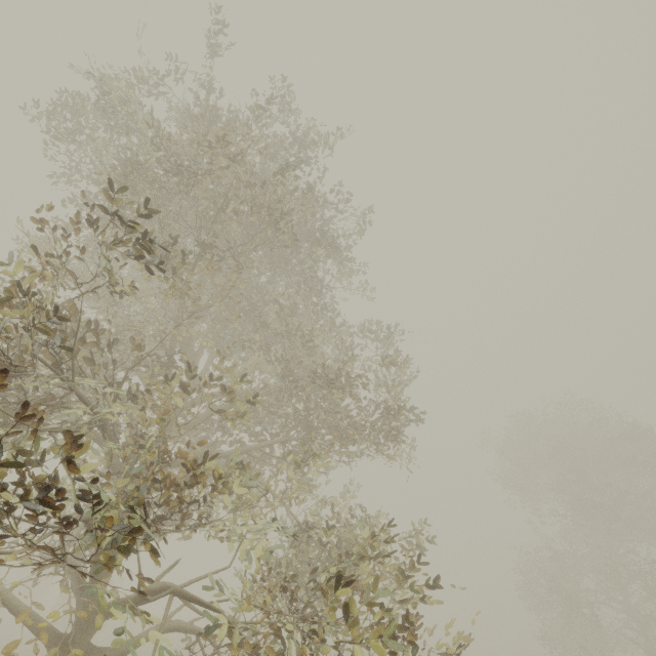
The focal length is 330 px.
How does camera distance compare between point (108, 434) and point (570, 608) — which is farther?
point (570, 608)

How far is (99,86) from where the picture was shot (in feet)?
20.4

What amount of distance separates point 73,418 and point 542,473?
34.0 meters

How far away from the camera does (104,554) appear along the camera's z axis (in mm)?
2311

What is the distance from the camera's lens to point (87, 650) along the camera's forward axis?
4789 mm

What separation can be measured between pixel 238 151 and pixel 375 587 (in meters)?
6.72

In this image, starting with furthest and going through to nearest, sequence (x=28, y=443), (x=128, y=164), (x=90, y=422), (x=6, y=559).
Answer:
1. (x=128, y=164)
2. (x=90, y=422)
3. (x=28, y=443)
4. (x=6, y=559)

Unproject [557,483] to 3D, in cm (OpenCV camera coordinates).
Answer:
(1620, 1098, 2319)

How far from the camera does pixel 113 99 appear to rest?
18.4 feet

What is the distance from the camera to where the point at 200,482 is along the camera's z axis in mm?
3549

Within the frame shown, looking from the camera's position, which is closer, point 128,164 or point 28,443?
point 28,443

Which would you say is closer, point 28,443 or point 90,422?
point 28,443

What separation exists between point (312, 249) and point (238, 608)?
710 cm

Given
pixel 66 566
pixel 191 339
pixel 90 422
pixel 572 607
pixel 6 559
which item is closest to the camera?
pixel 6 559

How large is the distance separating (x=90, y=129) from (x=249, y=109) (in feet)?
11.5

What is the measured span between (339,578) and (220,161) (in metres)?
6.34

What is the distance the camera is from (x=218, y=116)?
7.75 m

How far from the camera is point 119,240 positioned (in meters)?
3.07

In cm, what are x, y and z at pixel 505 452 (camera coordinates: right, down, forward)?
(1445, 1012, 2666)
